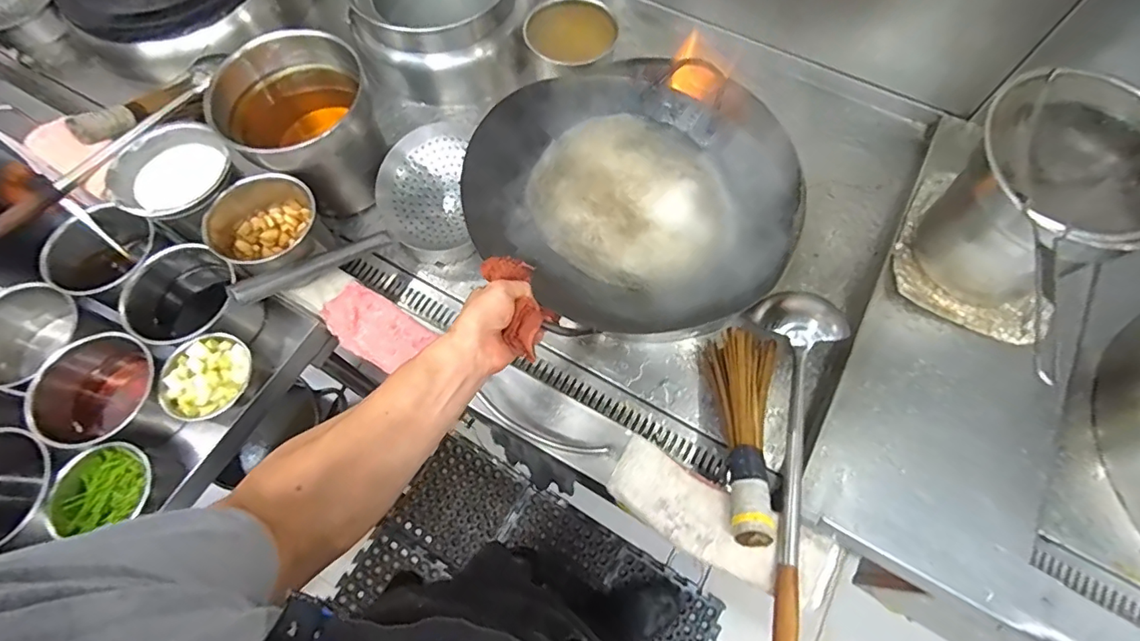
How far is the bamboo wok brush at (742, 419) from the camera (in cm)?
71.6
